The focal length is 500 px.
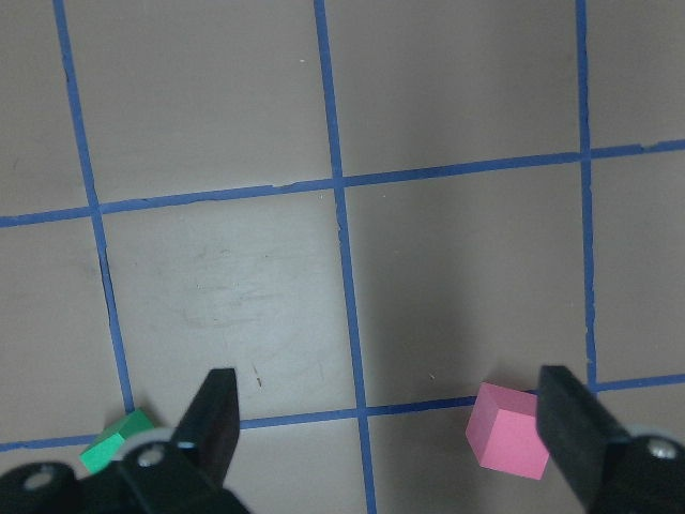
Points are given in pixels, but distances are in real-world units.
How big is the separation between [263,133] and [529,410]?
35.9cm

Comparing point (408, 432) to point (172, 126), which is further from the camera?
point (408, 432)

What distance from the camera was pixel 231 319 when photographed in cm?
50.0

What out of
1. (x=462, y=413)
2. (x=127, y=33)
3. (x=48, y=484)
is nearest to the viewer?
(x=48, y=484)

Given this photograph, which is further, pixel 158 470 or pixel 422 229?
pixel 422 229

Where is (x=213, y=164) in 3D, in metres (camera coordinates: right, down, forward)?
(-0.131, -0.086, 0.476)

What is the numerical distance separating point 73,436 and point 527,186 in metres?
0.524

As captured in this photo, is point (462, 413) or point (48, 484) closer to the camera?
point (48, 484)

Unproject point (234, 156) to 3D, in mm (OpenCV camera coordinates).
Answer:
(-110, -93, 475)

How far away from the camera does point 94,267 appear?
490 mm

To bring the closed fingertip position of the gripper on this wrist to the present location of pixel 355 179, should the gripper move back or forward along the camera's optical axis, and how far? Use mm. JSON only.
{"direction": "forward", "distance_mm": 320}

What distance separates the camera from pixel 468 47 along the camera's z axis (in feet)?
1.516

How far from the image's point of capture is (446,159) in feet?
1.566

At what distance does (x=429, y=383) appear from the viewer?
51.2 centimetres

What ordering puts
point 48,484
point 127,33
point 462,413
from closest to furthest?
point 48,484, point 127,33, point 462,413

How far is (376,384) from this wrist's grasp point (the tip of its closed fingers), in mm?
365

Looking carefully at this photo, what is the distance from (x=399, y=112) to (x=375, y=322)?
20.5 cm

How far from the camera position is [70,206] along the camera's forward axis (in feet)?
1.576

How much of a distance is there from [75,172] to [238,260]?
0.174 m

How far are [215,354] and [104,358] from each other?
0.112 meters

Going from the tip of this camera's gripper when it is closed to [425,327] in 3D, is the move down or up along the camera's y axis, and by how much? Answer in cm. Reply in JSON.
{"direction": "down", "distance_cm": 3.4}

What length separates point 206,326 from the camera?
500mm

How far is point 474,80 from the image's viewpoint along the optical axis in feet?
1.531

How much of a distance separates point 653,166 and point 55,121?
570 mm

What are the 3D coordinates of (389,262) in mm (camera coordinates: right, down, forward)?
(37, 8, 492)

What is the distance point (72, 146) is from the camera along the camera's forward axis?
472 millimetres

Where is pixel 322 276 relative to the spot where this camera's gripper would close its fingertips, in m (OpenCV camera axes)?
(-0.039, -0.017, 0.335)
